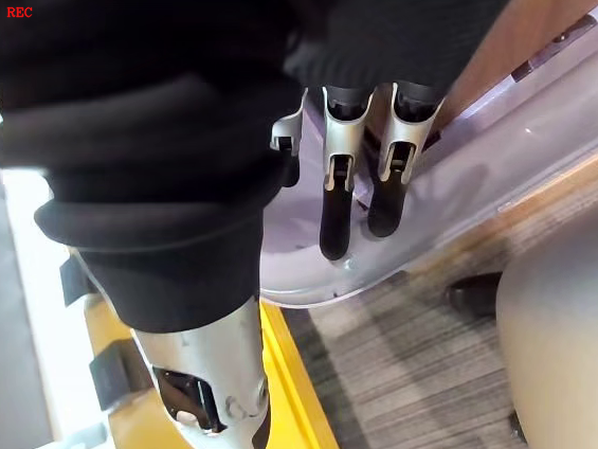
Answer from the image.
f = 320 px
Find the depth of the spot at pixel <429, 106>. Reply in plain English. 3.9 inches or so.
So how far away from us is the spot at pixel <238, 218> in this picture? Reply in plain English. 2.1 inches or so.
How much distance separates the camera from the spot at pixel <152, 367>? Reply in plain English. It's about 2.5 inches away.
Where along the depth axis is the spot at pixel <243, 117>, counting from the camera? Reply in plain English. It's about 1.9 inches away.
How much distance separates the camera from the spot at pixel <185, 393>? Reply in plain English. It's 2.5 inches away.
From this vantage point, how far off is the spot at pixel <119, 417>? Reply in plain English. Estimated at 24.8 inches.
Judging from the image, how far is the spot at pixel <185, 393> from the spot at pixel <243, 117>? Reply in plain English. 2.2 inches or so.
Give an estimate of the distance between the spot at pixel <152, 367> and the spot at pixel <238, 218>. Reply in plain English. Straight line: 1.5 inches.
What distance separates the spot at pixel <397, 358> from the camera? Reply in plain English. Depth: 23.3 inches.
